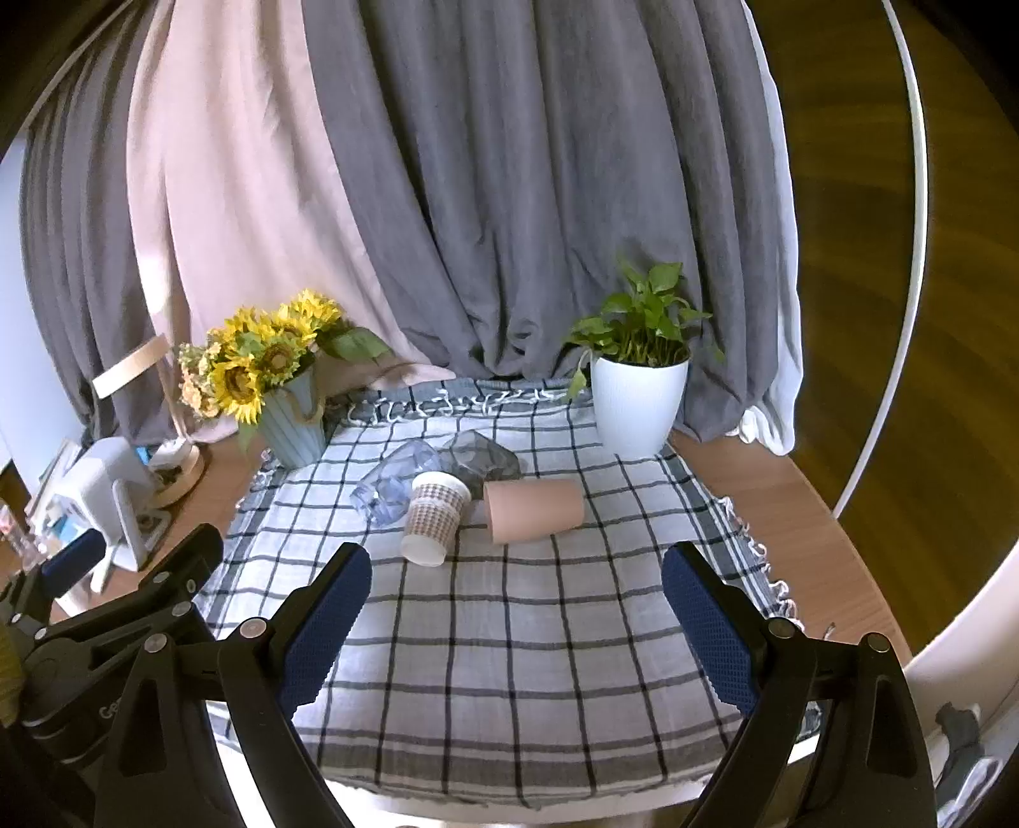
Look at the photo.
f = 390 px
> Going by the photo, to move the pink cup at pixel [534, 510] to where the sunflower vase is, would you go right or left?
Left
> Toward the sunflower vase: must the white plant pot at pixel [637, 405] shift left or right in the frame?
Left
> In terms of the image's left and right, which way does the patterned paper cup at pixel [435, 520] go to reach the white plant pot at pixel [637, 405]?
Right
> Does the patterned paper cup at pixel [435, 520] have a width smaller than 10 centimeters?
Yes
